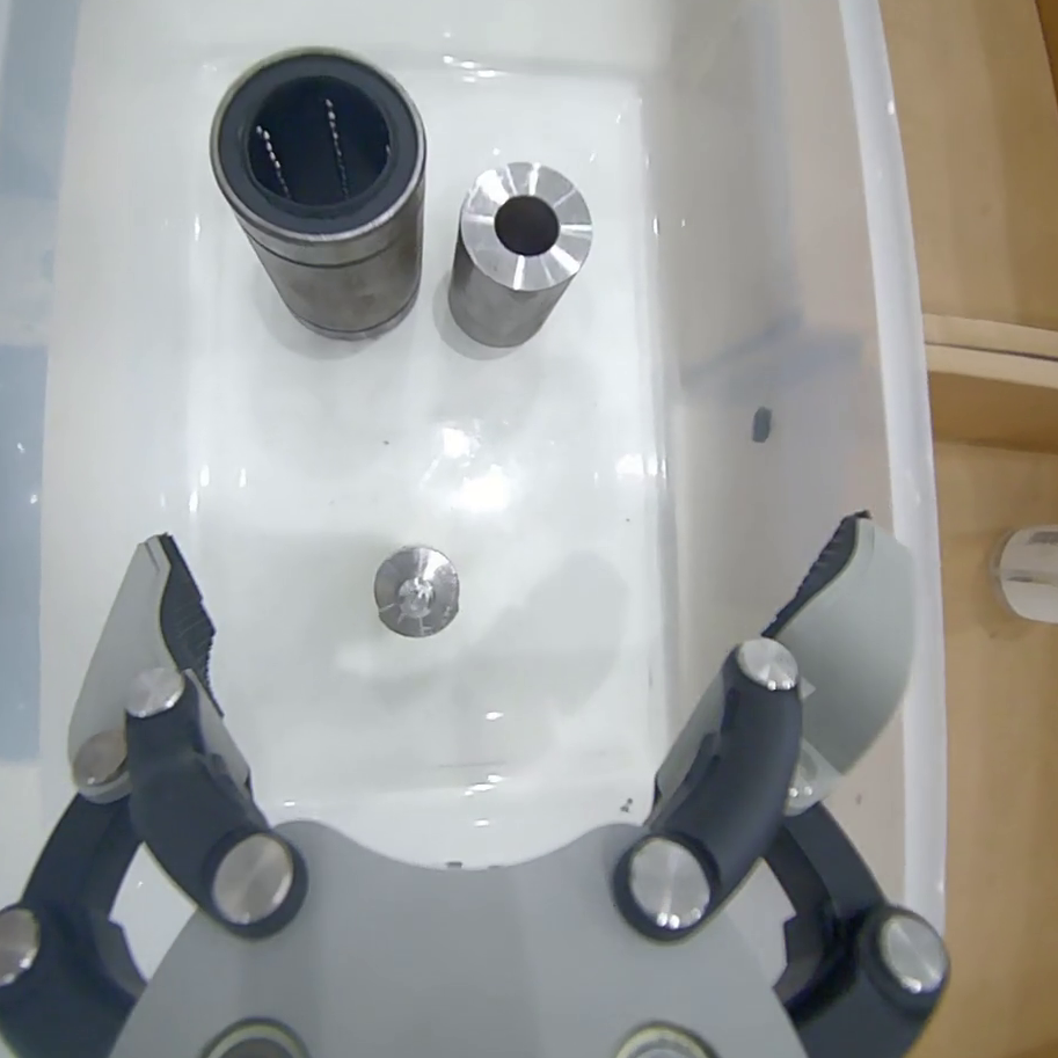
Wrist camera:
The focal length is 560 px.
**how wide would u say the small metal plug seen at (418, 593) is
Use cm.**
Around 2.3 centimetres

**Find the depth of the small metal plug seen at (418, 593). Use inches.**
Around 5.9 inches

